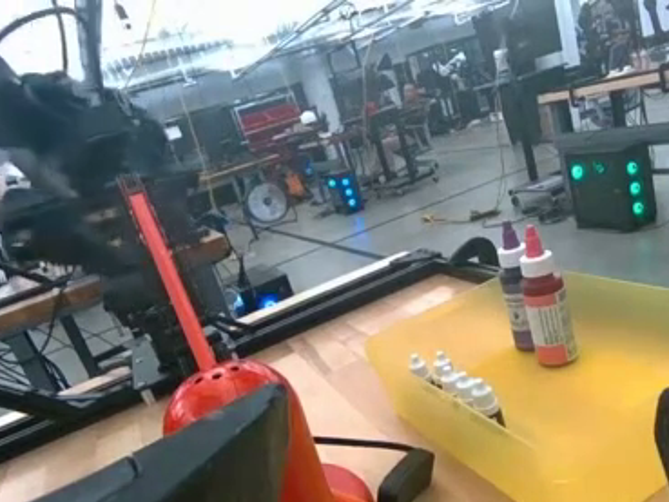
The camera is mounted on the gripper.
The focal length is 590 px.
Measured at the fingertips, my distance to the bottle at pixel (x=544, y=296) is 38.6 centimetres.
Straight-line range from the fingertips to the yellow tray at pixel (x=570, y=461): 20.7 centimetres.
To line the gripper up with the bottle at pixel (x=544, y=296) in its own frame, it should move 9.1 centimetres right and 8.9 centimetres down.
